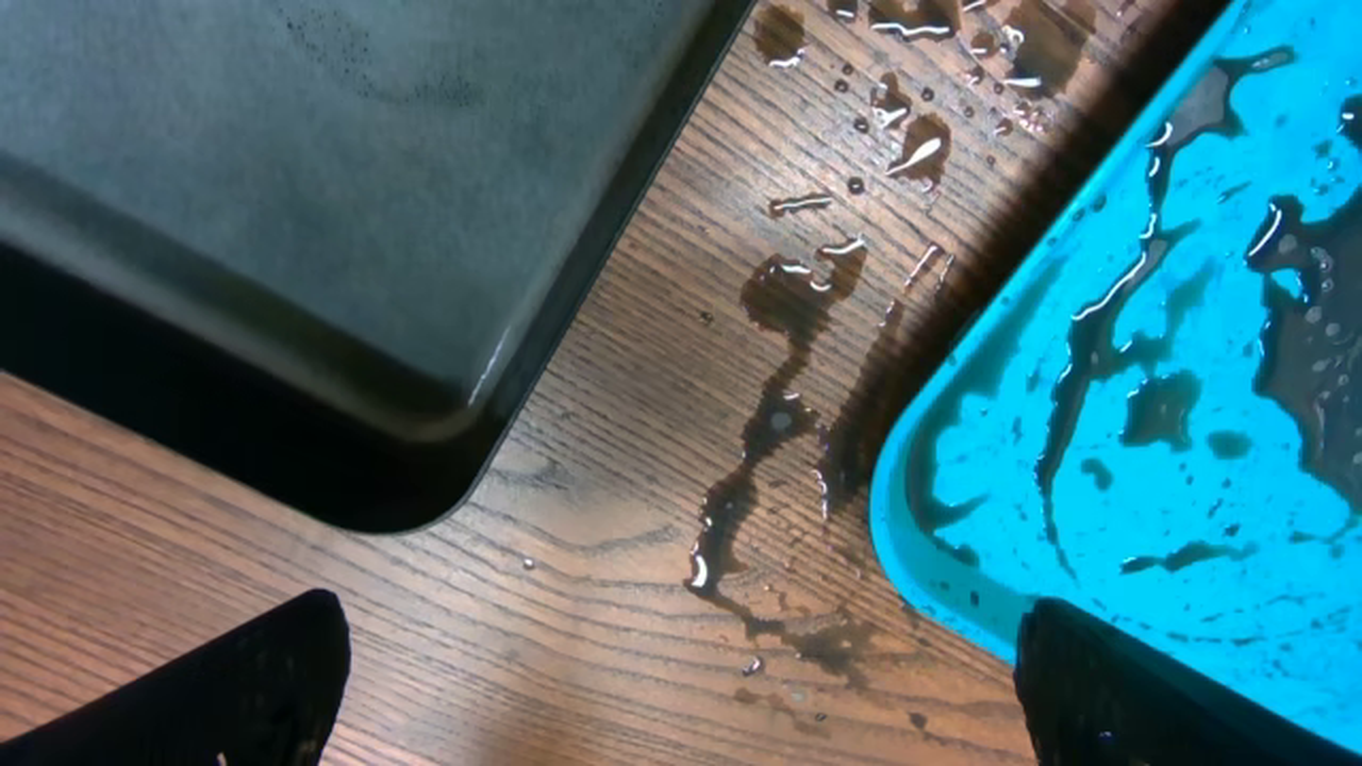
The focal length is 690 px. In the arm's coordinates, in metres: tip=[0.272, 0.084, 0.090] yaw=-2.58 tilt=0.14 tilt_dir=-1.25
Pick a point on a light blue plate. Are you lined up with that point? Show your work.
Light blue plate: pixel (1256, 618)
Where the gripper would land: (668, 394)
Offset right in the picture ≈ 0.186 m
Offset up in the picture ≈ -0.074 m
Picture right, in the arm's axes = (cos(yaw), sin(yaw)) = (cos(-2.58), sin(-2.58)) = (-0.846, -0.533)
Picture up, in the arm's axes = (-sin(yaw), cos(yaw)) = (0.533, -0.846)
Move = offset right × picture right + offset up × picture up = 0.186 × (-0.846, -0.533) + (-0.074) × (0.533, -0.846) = (-0.197, -0.037) m
New position = tip + move = (0.272, 0.084) + (-0.197, -0.037) = (0.075, 0.047) m
Distance to move = √((-0.197)² + (-0.037)²) = 0.200 m
Lined up (within 0.02 m)? 0.200 ≥ 0.02, so no
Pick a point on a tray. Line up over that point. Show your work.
Tray: pixel (324, 184)
Where the gripper would land: (668, 394)
Offset right in the picture ≈ -0.080 m
Offset up in the picture ≈ 0.055 m
Picture right, in the arm's axes = (cos(yaw), sin(yaw)) = (cos(-2.58), sin(-2.58)) = (-0.846, -0.533)
Picture up, in the arm's axes = (-sin(yaw), cos(yaw)) = (0.533, -0.846)
Move = offset right × picture right + offset up × picture up = -0.080 × (-0.846, -0.533) + 0.055 × (0.533, -0.846) = (0.097, -0.004) m
New position = tip + move = (0.272, 0.084) + (0.097, -0.004) = (0.369, 0.080) m
Distance to move = √(0.097² + (-0.004)²) = 0.097 m
Lined up already (within 0.02 m)? 0.097 ≥ 0.02, so no
